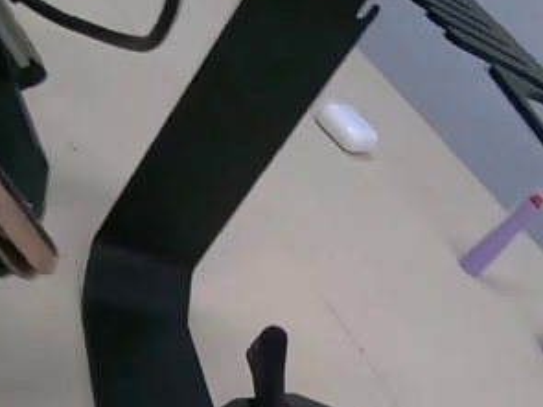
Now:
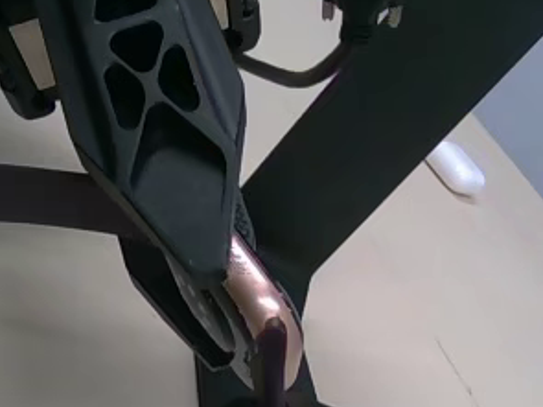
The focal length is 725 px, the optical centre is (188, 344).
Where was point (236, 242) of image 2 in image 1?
moved
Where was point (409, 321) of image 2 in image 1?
[299, 291]
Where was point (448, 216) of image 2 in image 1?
[341, 176]
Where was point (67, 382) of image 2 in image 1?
out of view
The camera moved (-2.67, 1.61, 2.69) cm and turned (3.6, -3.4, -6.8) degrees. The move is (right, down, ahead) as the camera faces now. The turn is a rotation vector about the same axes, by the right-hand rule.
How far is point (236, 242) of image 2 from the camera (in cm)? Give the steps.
Match in image 1: it moved, so can't triangulate
Depth by eye ≈ 10.0 cm
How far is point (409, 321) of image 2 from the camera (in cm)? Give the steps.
Match in image 1: (299, 291)
Lens distortion: small
Corrected for the turn = (299, 291) rotated by (-3.6, 3.4, 6.8) degrees = (346, 352)
Disparity in x = 346 − 409 = -63 px
Pixels from centre = 346 − 188 = 158 px
Depth = (focal length × move right − pixels from centre × move ahead) ÷ disparity = (725 × (-2.67) − 158 × 2.69) ÷ (-63) = (-1935.75 − 425.02) ÷ (-63) = -2360.77 ÷ (-63) = 37.5 cm
